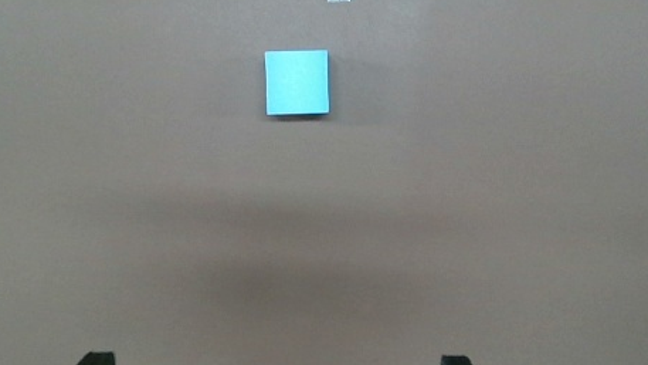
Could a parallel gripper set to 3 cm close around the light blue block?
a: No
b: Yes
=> a
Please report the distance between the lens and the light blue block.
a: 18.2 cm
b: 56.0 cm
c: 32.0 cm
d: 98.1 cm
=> b
